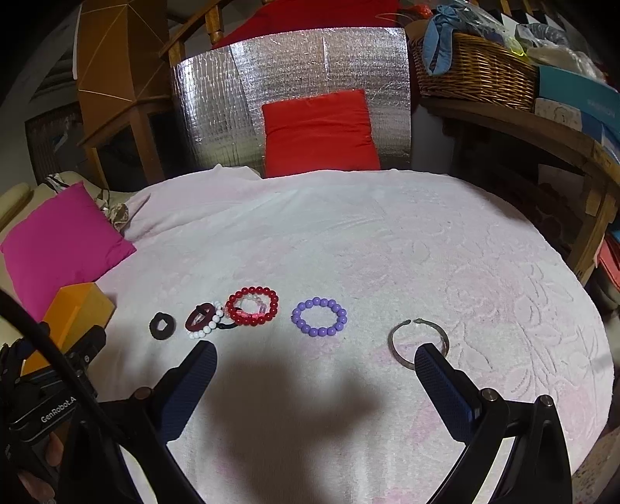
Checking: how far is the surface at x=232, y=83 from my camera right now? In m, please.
0.712
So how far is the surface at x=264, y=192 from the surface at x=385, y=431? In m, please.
0.585
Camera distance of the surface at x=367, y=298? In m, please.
0.276
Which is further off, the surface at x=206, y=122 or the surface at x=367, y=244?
surface at x=206, y=122
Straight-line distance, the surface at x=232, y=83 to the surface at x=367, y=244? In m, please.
0.927
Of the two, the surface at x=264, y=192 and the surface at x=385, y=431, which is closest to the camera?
surface at x=385, y=431
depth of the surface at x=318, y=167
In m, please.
0.738
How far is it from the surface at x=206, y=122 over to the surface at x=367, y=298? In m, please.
1.044
